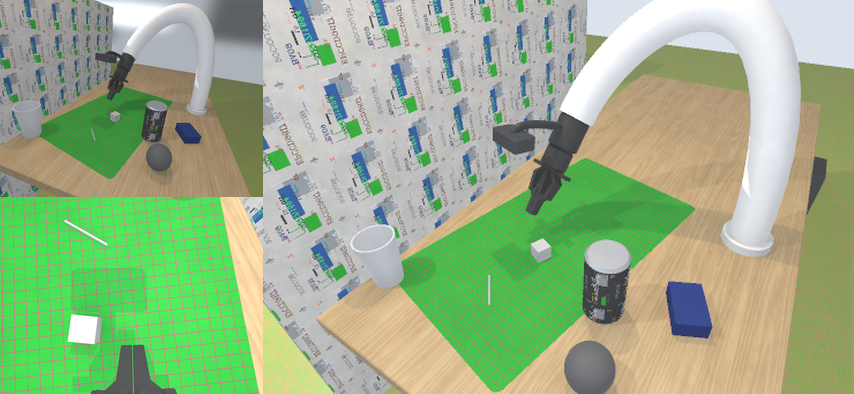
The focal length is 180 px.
**Question:** What distance separates the block located at (84,329) from the camera?
**Answer:** 0.181 metres

**Question:** From the camera, how far is the spot at pixel (75,295)?
**Answer:** 0.214 metres

**Question:** What is the direct line distance between the spot at pixel (29,351) and the block located at (84,329)?
**Answer:** 0.079 metres

